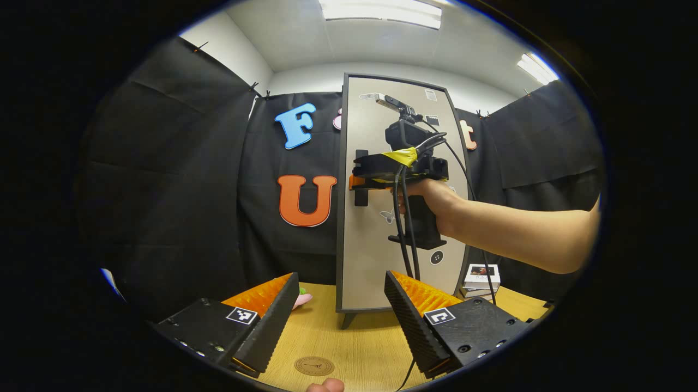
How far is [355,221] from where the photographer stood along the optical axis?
39.2cm

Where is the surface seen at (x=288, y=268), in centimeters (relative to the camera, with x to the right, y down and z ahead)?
(-31.2, 43.6, 81.5)

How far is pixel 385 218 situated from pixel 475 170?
2.969ft

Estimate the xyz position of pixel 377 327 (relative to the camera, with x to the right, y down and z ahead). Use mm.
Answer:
(101, 503, 424)

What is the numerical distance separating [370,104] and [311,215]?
1.996ft

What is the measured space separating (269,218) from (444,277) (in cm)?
81.6

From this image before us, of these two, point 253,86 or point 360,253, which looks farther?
point 253,86

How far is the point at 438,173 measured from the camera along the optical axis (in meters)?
0.218

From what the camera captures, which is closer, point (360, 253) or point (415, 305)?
point (415, 305)

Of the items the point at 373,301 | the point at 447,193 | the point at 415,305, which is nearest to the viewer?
the point at 415,305

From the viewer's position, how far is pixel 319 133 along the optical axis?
0.921 metres

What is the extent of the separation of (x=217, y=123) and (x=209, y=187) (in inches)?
15.16

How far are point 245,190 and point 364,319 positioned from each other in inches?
34.91

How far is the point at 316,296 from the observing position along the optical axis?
653mm

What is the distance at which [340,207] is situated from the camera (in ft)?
1.287

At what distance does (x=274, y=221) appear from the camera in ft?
2.713

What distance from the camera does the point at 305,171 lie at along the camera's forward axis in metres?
0.870

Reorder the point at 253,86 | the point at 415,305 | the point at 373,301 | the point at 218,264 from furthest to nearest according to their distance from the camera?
the point at 253,86 → the point at 218,264 → the point at 373,301 → the point at 415,305

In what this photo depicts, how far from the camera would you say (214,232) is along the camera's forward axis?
654 mm

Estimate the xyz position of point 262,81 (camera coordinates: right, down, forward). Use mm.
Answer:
(-898, -1389, 1301)

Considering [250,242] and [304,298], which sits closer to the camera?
[304,298]

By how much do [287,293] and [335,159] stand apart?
829mm

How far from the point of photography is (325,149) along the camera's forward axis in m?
0.898
